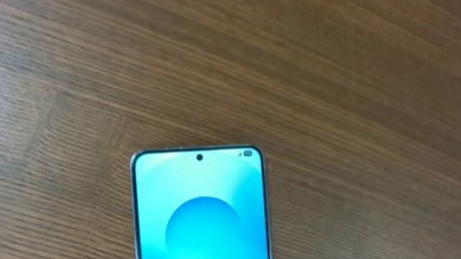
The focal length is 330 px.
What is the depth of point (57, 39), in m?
0.172
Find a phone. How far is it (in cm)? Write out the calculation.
Position in the image: (200, 185)
Edge pixels: (138, 256), (271, 247)
Size in the image = √((271 − 138)² + (256 − 247)²) = 133 px
True size ≈ 7.1 cm
Distance from the camera = focal length × true size ÷ size in the image = 330 × 7.1 ÷ 133 = 17.6 cm
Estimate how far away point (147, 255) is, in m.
0.170
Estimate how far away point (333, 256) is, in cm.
19.9
